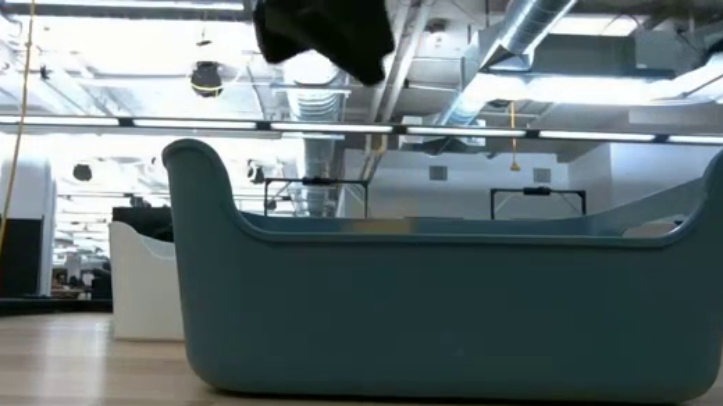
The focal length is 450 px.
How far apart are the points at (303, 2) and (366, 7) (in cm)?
5.2
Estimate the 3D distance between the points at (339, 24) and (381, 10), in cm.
2.0
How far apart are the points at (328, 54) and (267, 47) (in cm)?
7.4
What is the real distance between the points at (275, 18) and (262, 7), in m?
0.041
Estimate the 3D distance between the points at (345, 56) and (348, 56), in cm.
0.1
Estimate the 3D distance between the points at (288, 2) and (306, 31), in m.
0.021
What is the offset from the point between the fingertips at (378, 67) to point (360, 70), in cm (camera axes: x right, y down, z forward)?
-0.8, -0.2, 0.9
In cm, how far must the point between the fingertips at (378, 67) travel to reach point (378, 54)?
1.4
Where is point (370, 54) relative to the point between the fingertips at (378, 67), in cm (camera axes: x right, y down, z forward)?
-0.5, -0.1, -1.3
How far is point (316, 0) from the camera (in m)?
0.205
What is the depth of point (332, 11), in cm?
20.3
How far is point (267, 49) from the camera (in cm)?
29.2
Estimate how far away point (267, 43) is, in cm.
28.7
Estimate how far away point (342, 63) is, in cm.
23.3
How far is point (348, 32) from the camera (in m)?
0.208
